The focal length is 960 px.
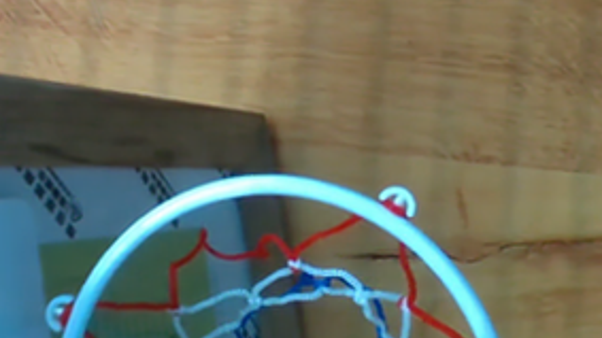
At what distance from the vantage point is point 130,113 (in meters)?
0.391

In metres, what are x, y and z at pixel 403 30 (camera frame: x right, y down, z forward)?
(0.058, -0.078, 0.542)

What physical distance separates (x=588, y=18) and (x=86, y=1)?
0.934 ft

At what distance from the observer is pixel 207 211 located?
436 millimetres

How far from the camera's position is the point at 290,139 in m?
0.531

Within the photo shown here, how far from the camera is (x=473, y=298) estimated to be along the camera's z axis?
28.4 centimetres

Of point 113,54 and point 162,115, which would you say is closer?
point 162,115

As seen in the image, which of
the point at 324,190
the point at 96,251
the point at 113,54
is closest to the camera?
the point at 324,190

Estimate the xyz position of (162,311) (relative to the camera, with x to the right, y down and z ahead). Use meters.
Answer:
(-0.053, 0.055, 0.371)

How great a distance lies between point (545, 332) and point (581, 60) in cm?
15.5

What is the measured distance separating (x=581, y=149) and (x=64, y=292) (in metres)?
0.323

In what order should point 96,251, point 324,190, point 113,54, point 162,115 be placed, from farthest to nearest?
point 113,54 → point 162,115 → point 96,251 → point 324,190

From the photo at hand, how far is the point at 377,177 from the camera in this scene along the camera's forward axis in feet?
1.751

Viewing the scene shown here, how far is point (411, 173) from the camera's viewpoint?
0.535 metres

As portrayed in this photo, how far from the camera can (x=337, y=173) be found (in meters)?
0.532

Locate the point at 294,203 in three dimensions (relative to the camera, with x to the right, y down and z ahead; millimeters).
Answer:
(-4, 19, 528)

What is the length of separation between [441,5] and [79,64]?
205 millimetres

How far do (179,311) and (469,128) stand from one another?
0.234 meters

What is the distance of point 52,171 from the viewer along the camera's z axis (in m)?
0.345

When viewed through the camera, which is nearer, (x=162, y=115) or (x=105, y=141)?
(x=105, y=141)

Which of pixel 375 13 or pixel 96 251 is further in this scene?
pixel 375 13

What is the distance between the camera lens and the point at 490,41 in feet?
1.791

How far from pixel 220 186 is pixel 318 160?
23.8cm
